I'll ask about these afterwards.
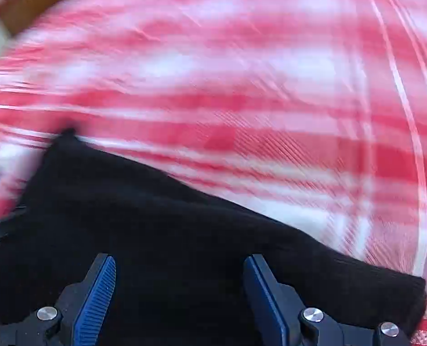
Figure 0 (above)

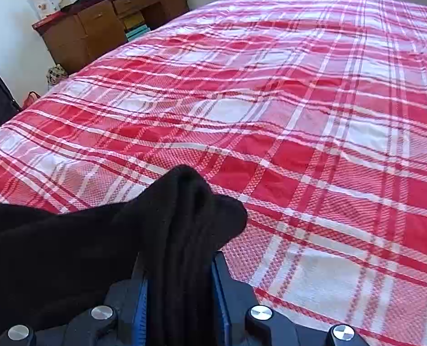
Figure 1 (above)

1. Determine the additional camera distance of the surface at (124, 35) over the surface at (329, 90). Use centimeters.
141.6
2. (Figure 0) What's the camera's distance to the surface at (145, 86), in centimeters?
28.0
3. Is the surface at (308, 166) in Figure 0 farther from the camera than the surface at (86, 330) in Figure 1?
yes
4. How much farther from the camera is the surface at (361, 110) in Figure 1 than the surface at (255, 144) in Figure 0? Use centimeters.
8.4
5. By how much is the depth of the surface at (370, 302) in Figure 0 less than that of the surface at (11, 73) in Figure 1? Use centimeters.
146.3
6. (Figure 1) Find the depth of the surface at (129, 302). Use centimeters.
7.9
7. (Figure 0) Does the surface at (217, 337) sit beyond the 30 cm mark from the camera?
no
